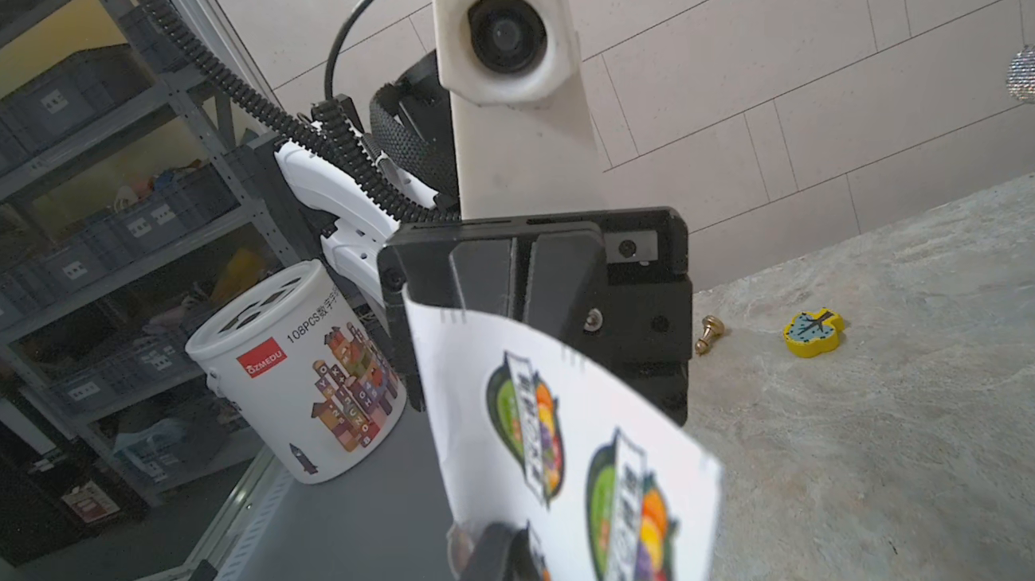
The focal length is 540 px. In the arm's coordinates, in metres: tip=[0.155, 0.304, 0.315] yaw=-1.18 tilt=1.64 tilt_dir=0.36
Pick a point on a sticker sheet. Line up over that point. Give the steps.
Sticker sheet: at (562, 458)
Going straight down, the gripper lands at: (566, 544)
Error right in the picture ≈ 0.011 m
Error up in the picture ≈ -0.014 m (measured in the arm's xy plane; from this camera angle, the point appears above the landing spot)
Picture right, in the arm's axes = (cos(yaw), sin(yaw)) = (cos(-1.18), sin(-1.18)) = (0.381, -0.925)
Picture up, in the arm's axes = (-sin(yaw), cos(yaw)) = (0.925, 0.381)
Move = error right * picture right + error up * picture up = 0.011 * (0.381, -0.925) + (-0.014) * (0.925, 0.381) = (-0.009, -0.016) m
New position = tip + move = (0.155, 0.304) + (-0.009, -0.016) = (0.146, 0.288) m
Distance to move = sqrt((-0.009)^2 + (-0.016)^2) = 0.018 m
Lined up before moving (within 0.02 m)? 0.018 < 0.02, so yes
